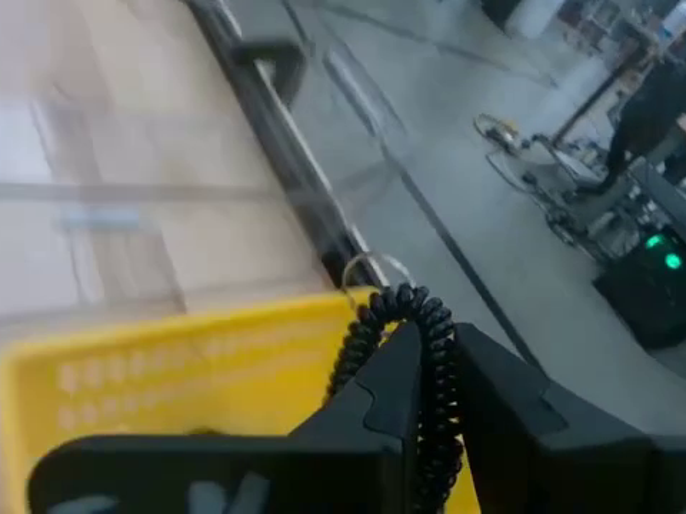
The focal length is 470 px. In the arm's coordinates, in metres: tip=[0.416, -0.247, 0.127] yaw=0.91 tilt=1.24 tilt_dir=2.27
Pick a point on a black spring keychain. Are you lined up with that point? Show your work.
Black spring keychain: pixel (438, 393)
Spot straight below the gripper: below the picture
Error right in the picture ≈ -0.001 m
Error up in the picture ≈ -0.015 m, after correcting for the viewing angle (in raw pixels, the point is above the landing spot)
Picture right, in the arm's axes = (cos(yaw), sin(yaw)) = (cos(0.91), sin(0.91)) = (0.614, 0.790)
Picture up, in the arm's axes = (-sin(yaw), cos(yaw)) = (-0.790, 0.614)
Move = error right × picture right + error up × picture up = -0.001 × (0.614, 0.790) + (-0.015) × (-0.790, 0.614) = (0.011, -0.010) m
Target = tip + move = (0.416, -0.247) + (0.011, -0.010) = (0.427, -0.257) m
Length of the move = √(0.011² + (-0.010)²) = 0.015 m
Lined up (within 0.02 m)? 0.015 < 0.02, so yes
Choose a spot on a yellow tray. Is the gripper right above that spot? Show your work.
Yellow tray: pixel (177, 377)
Spot straight below the gripper: below the picture
Error right in the picture ≈ -0.043 m
Error up in the picture ≈ 0.036 m
Picture right, in the arm's axes = (cos(yaw), sin(yaw)) = (cos(0.91), sin(0.91)) = (0.614, 0.790)
Picture up, in the arm's axes = (-sin(yaw), cos(yaw)) = (-0.790, 0.614)
Move = error right × picture right + error up × picture up = -0.043 × (0.614, 0.790) + 0.036 × (-0.790, 0.614) = (-0.055, -0.012) m
Target = tip + move = (0.416, -0.247) + (-0.055, -0.012) = (0.361, -0.259) m
Length of the move = √((-0.055)² + (-0.012)²) = 0.056 m
Lined up (within 0.02 m)? 0.056 ≥ 0.02, so no
